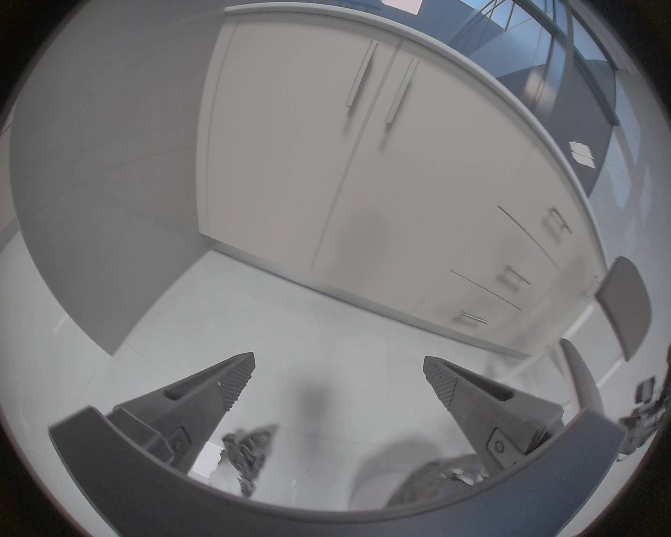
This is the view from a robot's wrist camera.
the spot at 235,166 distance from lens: 392 millimeters
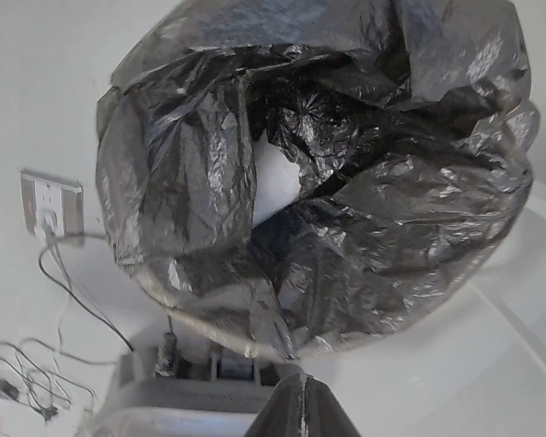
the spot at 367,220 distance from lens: 196 millimeters
